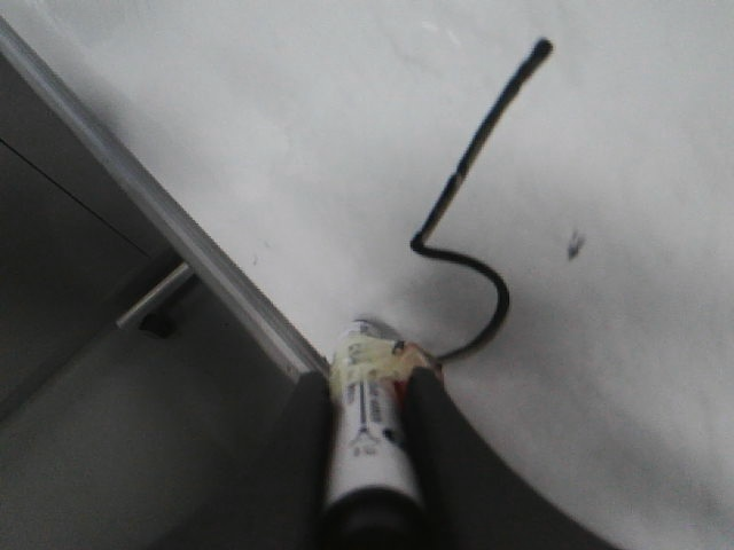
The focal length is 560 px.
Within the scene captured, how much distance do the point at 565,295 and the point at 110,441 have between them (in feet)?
3.276

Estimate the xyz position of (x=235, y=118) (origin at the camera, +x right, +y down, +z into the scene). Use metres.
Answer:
(-0.053, -0.057, 0.221)

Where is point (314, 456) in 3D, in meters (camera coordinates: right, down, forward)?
(-0.008, 0.028, 0.082)

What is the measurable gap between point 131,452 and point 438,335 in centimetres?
92.5

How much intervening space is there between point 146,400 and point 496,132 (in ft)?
3.017

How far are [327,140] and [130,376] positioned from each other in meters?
0.877

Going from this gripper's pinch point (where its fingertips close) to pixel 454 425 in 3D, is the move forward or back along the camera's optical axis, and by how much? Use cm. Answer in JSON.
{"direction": "back", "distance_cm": 2.7}

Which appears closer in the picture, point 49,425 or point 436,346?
point 436,346

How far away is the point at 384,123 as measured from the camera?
17.5cm

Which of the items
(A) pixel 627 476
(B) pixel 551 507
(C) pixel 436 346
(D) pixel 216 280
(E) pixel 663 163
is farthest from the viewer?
(D) pixel 216 280

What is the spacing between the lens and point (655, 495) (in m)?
0.148

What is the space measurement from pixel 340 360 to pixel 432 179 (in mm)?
73

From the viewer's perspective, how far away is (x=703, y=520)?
0.142 metres

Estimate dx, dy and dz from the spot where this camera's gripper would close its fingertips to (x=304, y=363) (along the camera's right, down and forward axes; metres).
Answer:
(-0.028, 0.009, 0.108)

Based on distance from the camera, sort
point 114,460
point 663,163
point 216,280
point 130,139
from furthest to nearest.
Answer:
point 114,460
point 130,139
point 216,280
point 663,163

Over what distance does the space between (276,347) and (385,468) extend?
0.155 meters

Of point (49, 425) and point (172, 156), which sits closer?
point (172, 156)

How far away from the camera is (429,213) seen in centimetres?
17.3

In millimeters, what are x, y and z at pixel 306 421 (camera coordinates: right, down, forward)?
(-10, 26, 91)

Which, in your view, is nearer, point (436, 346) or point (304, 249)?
point (436, 346)

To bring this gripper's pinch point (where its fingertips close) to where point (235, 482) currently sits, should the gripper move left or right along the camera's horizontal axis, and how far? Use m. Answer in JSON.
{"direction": "left", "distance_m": 0.019}

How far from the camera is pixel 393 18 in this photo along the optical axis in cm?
16.4

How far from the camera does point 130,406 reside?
0.951m

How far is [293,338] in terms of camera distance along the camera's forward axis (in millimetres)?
228

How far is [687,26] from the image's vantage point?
0.118 metres

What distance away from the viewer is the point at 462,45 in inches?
5.99

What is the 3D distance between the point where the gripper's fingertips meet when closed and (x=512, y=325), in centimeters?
6.3
